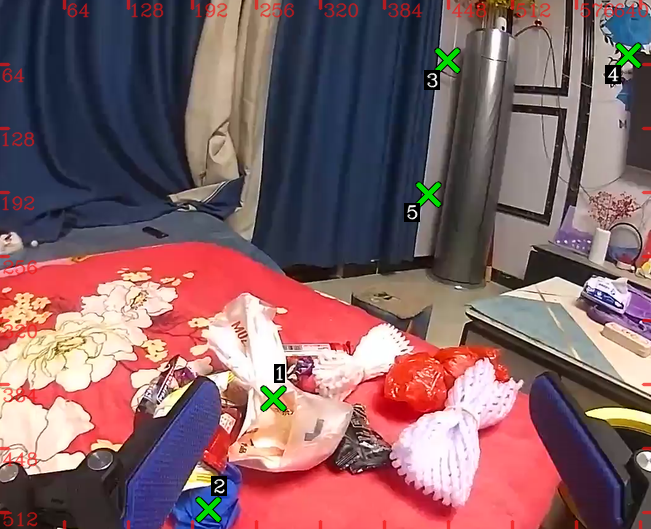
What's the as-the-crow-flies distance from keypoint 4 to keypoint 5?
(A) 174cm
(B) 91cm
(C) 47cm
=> A
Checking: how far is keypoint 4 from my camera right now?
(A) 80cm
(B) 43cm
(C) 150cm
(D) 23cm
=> C
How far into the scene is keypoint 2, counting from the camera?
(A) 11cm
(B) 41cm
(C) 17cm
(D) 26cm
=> C
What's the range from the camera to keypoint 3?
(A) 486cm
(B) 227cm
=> B
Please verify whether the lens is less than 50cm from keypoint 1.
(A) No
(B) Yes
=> B
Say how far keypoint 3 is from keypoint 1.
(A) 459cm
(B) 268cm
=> B
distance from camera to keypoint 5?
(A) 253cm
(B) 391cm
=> A
